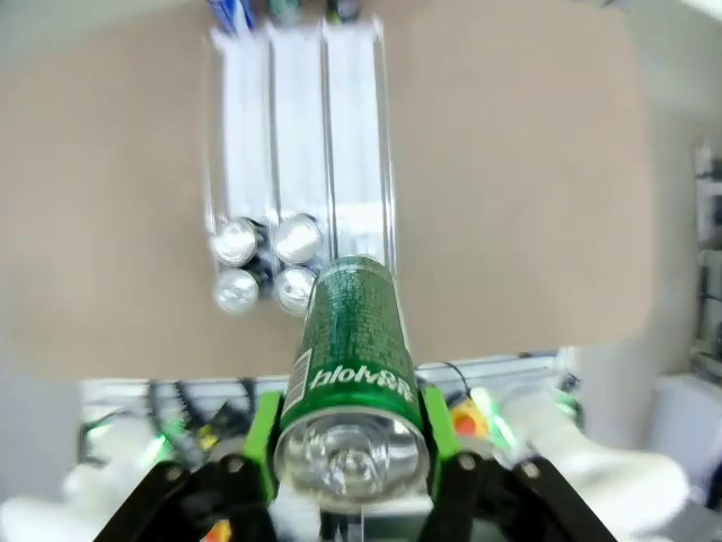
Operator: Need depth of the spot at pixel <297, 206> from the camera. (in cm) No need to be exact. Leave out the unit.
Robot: 55
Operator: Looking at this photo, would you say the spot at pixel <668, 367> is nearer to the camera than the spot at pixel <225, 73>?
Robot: No.
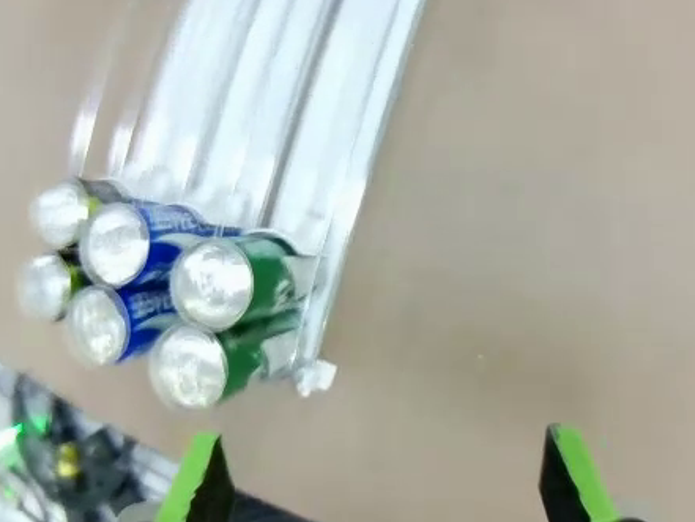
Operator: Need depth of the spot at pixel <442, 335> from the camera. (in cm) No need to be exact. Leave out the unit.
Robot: 42
